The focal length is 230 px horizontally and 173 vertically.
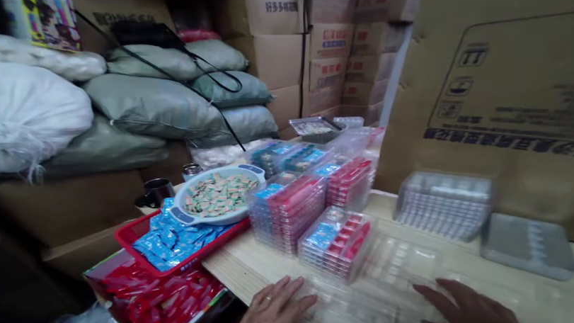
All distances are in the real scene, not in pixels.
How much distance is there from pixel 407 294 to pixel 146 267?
472 mm

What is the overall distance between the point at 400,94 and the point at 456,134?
159 mm

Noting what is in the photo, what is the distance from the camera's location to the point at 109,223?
0.938m

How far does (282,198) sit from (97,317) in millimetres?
1164

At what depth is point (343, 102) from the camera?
2170 mm

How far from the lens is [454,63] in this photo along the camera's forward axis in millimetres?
455

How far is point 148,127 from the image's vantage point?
2.585 ft

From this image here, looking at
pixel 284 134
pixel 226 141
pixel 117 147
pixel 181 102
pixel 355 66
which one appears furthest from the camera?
pixel 355 66

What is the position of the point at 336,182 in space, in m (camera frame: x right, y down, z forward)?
(0.104, 0.060, 0.489)

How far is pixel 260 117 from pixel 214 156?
38.8 cm

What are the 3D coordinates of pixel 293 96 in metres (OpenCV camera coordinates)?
(0.033, -0.573, 1.595)

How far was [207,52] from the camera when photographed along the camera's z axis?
1167mm

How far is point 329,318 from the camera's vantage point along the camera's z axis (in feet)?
1.112

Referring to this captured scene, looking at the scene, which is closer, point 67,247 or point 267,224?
point 267,224

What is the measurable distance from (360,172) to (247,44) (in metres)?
1.177

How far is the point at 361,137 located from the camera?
3.286 feet

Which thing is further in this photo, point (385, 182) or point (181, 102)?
point (181, 102)

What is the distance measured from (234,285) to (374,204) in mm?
469

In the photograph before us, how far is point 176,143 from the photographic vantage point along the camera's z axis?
103.0cm

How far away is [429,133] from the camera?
54.1cm

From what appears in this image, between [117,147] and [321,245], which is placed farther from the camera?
[117,147]

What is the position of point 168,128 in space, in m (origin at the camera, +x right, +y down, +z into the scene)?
(-0.452, -0.167, 0.838)

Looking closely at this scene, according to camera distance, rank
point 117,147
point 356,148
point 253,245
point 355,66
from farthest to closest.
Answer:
1. point 355,66
2. point 356,148
3. point 117,147
4. point 253,245
